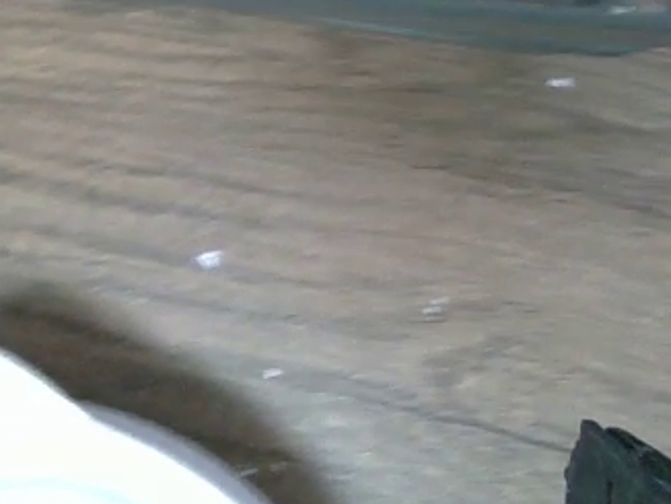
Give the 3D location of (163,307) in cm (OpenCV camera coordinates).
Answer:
(-4.8, 1.5, 22.3)

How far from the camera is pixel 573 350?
21.5 centimetres

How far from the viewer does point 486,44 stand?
21.5 centimetres

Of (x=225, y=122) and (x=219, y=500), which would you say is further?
(x=225, y=122)

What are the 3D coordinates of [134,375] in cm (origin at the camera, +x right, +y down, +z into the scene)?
(-5.6, 3.4, 22.4)

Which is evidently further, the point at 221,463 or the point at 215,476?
the point at 221,463

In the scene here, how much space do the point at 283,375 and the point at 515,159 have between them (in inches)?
3.33

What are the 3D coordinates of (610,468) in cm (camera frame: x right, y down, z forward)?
(2.8, 2.2, 8.8)

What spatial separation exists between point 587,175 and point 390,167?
51 millimetres

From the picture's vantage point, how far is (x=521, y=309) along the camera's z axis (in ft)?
0.707

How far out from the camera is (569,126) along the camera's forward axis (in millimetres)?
214

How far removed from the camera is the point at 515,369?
0.216 metres

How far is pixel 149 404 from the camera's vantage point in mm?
224

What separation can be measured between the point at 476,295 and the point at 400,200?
1.24 inches

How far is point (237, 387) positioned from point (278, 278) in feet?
0.105

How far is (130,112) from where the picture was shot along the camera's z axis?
0.223m

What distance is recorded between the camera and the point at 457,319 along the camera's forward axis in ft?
0.711

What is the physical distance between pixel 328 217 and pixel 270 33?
0.176 ft

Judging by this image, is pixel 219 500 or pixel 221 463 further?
pixel 221 463

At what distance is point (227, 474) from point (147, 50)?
118 millimetres

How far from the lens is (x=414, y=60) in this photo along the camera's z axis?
0.217 metres
